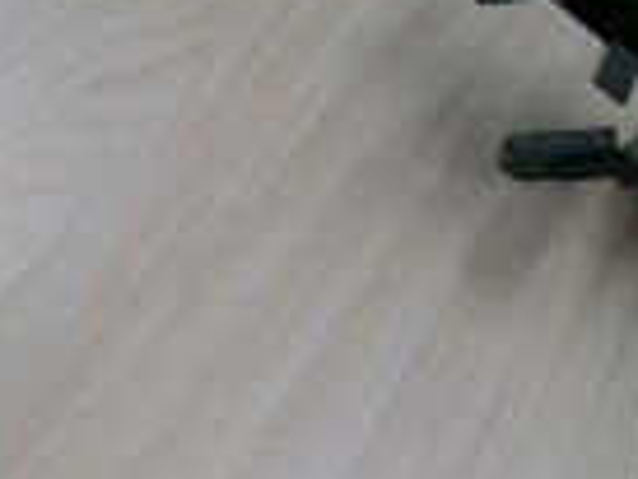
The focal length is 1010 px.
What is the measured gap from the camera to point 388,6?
0.488 metres

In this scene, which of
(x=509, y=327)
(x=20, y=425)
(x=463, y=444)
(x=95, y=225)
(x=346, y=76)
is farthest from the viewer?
(x=346, y=76)

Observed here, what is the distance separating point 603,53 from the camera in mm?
564

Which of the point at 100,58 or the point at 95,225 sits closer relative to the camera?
the point at 95,225

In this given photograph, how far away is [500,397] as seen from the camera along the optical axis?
0.382 meters

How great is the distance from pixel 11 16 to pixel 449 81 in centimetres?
20.6

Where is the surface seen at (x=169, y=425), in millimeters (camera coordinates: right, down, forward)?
(-46, 57, 302)

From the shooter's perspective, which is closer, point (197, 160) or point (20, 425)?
point (20, 425)

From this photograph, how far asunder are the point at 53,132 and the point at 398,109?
0.164m

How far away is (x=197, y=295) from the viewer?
0.335 meters

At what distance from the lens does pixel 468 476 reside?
13.88 inches

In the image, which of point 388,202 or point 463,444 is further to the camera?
point 388,202

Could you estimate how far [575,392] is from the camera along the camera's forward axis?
40.4 centimetres

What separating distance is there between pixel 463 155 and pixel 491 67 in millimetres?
72

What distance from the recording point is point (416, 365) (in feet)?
1.210

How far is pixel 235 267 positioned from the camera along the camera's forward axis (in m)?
0.351

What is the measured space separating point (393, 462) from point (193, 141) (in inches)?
5.38

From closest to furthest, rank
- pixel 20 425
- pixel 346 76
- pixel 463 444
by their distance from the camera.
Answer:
pixel 20 425
pixel 463 444
pixel 346 76

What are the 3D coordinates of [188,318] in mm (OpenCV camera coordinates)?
(-43, 26, 328)

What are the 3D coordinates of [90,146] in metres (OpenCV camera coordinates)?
(-0.079, -0.032, 0.348)

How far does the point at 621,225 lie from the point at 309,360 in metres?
0.205

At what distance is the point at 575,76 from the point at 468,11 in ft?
0.218

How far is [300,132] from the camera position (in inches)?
16.03
